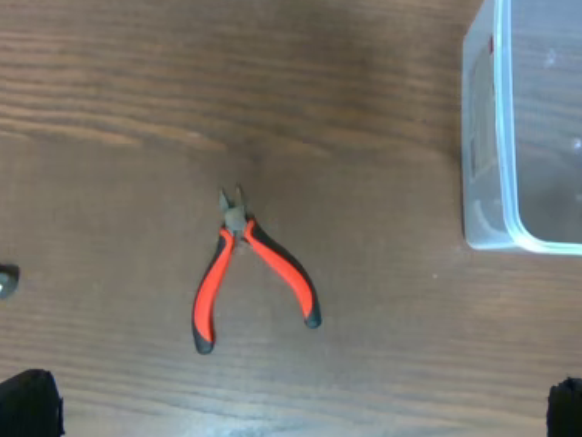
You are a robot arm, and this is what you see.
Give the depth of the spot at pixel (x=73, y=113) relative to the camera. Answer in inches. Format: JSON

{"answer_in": 14.1}

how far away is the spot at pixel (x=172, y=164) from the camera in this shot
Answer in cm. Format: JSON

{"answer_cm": 35.2}

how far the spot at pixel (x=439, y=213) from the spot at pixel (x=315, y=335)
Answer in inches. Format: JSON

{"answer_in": 4.8}

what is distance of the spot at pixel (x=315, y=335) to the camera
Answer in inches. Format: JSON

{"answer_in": 13.1}

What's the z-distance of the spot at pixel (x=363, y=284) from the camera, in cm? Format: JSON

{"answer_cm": 34.0}

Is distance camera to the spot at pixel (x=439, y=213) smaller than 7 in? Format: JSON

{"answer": false}

